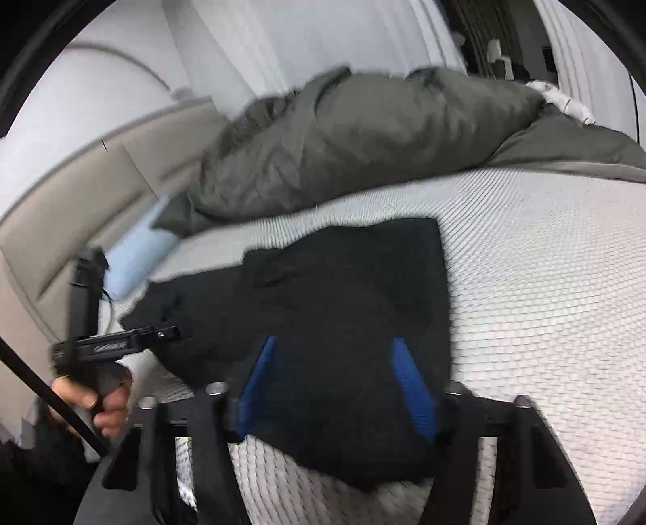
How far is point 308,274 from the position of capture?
28.9 cm

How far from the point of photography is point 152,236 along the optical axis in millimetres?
710

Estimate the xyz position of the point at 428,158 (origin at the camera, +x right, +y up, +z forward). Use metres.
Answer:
(0.204, 0.248, 0.462)

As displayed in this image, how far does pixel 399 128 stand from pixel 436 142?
8.3 centimetres

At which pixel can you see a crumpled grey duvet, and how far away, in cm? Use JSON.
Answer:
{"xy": [363, 141], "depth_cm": 48.1}

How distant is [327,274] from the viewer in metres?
0.28

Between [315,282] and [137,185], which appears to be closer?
[315,282]

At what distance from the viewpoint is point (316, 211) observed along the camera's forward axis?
568 millimetres

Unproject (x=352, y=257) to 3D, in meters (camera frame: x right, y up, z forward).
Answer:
(0.023, 0.020, 0.281)

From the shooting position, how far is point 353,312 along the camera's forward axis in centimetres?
23.4

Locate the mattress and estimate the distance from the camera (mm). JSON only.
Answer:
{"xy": [545, 283], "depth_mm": 199}

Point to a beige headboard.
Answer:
(61, 202)

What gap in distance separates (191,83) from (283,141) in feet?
6.96

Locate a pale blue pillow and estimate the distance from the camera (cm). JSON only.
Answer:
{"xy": [137, 259], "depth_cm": 64.6}

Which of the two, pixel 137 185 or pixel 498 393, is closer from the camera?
pixel 498 393

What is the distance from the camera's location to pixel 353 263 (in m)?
0.28

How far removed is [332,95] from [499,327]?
0.61 meters

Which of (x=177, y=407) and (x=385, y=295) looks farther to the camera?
(x=385, y=295)

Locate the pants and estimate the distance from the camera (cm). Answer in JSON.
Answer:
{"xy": [343, 291], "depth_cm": 25.5}

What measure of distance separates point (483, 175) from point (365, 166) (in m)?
0.26

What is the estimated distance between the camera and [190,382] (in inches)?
8.16

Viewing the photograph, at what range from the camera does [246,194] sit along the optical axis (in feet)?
2.08
